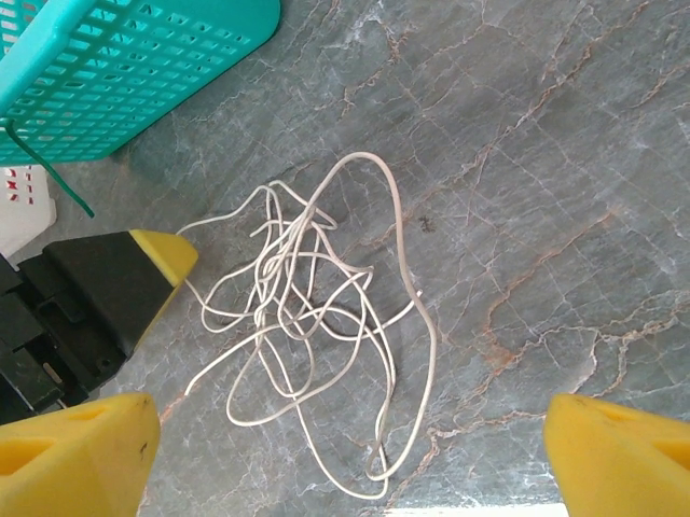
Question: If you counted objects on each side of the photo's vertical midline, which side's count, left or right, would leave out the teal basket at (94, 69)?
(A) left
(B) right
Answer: B

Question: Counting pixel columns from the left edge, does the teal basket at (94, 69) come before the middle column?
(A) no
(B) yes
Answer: B

